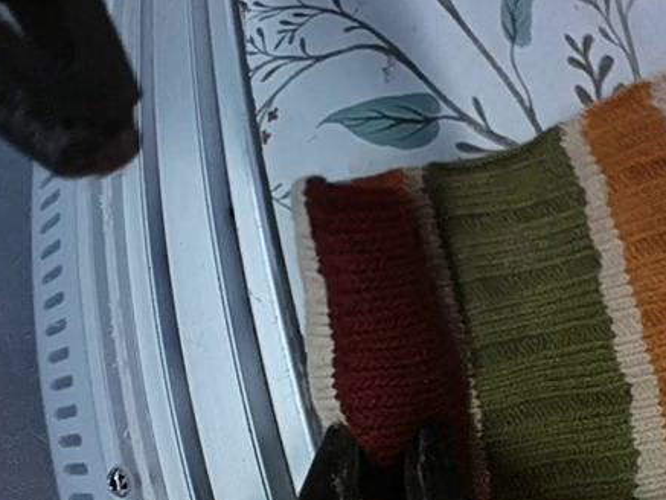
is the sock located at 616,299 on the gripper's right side yep
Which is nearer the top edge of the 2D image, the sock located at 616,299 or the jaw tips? the sock located at 616,299
